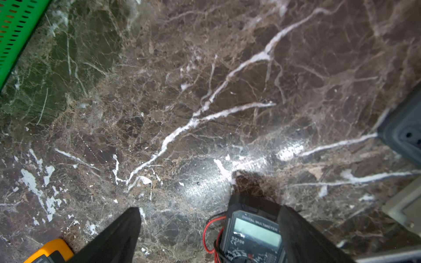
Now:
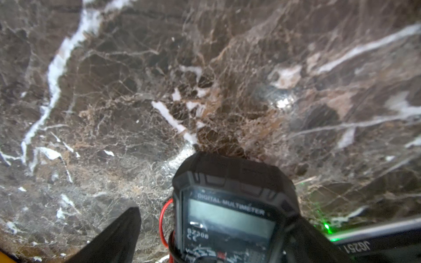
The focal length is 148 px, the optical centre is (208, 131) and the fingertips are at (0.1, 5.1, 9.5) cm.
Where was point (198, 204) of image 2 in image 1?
[241, 221]
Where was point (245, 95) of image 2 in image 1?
[264, 161]
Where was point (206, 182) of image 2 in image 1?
[248, 210]
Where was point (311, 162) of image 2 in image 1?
[304, 204]
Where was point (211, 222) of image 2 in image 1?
[247, 233]
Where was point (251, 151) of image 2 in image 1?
[267, 192]
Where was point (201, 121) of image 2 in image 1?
[239, 172]
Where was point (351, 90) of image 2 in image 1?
[320, 165]
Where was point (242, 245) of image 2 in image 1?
[263, 249]
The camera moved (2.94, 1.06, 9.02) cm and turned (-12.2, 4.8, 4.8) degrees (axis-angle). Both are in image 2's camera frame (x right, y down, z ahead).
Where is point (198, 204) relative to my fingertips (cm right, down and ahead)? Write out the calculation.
Match in image 1: (241, 221)
Lens distortion: small
With the camera's turn undone = (241, 221) rotated by (12.2, -4.8, -4.8) degrees = (231, 179)
Parallax in x = 231 − 198 = 33 px
Pixels from centre = 231 − 208 = 23 px
Depth = (focal length × move right − pixels from centre × move ahead) / parallax = (148 × 2.94 − 23 × 9.02) / 33 = (435.12 − 207.46) / 33 = 227.66 / 33 = 6.9 cm
Right of the camera ≈ -0.5 cm
Down from the camera ≈ 3.2 cm
Offset = (right, down, depth) − fingertips = (-0.5, 3.2, 6.9) − (0.1, 5.1, 9.5) = (-0.6, -1.9, -2.6) cm
If I closed now, would that point be between the fingertips? no
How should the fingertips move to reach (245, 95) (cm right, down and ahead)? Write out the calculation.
Match in image 1: (264, 161)
Lens distortion: small, but non-square pixels can throw off triangulation
Estimated depth ≈ 8.9 cm
Right of the camera = (x − centre x) × depth / focal length = (245 − 208) × 8.9 / 148 = 2.2 cm
Down from the camera = (y − centre y) × depth / focal length = (95 − 131) × 8.9 / 148 = -2.2 cm
Offset = (right, down, depth) − fingertips = (2.2, -2.2, 8.9) − (0.1, 5.1, 9.5) = (2.1, -7.3, -0.6) cm
If I closed now, would that point be between the fingertips? no
